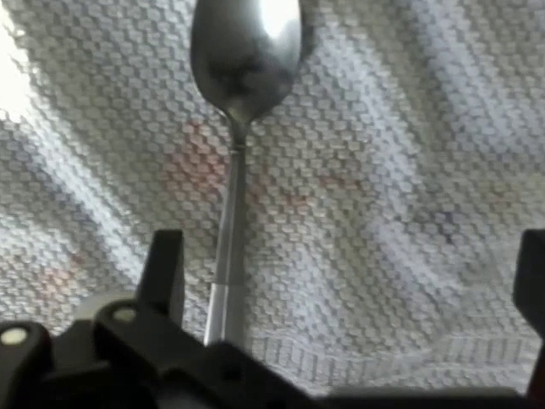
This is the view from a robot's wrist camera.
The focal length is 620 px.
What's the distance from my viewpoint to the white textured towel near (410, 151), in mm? roughly 211 millimeters
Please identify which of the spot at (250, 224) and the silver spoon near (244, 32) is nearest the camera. the silver spoon near (244, 32)
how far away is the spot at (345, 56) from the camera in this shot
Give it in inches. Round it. roughly 8 inches
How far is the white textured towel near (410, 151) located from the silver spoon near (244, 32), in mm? roughly 70 millimeters
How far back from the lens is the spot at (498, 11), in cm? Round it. roughly 19 centimeters
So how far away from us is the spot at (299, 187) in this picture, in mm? roughly 215 millimeters
